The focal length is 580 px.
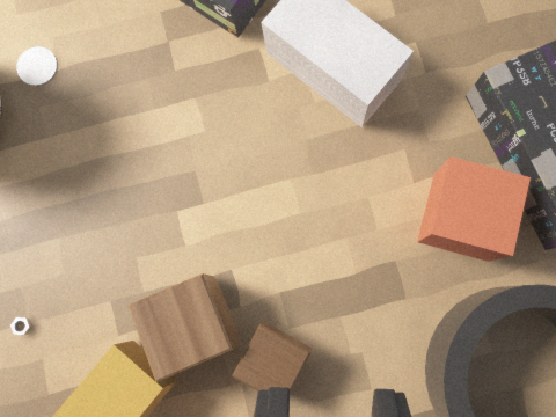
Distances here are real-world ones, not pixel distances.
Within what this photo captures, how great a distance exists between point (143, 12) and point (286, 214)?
0.530ft

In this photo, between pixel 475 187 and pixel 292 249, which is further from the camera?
pixel 292 249

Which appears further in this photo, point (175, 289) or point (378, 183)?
point (378, 183)

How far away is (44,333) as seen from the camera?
34.5 cm

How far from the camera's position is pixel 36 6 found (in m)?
0.379

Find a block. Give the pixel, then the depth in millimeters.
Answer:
(117, 386), 303 millimeters

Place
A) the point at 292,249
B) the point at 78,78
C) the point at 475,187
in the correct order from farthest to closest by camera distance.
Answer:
the point at 78,78 → the point at 292,249 → the point at 475,187

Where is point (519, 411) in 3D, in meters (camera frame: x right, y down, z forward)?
(0.137, 0.115, 0.321)

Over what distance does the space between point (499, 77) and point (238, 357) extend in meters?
0.216

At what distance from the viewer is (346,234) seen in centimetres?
34.3

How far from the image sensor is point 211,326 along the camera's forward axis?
0.976 feet

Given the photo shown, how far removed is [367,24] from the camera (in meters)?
0.320

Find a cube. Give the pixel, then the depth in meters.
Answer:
(271, 359), 0.304 meters

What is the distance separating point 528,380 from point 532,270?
0.063 meters

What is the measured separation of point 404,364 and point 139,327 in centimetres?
15.0

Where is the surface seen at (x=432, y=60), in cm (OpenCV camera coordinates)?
(9.7, -9.3, 35.7)

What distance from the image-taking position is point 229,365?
0.335m

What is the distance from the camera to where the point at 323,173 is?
35.0 cm

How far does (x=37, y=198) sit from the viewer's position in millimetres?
358

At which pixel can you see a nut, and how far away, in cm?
[16, 323], 34.4 cm
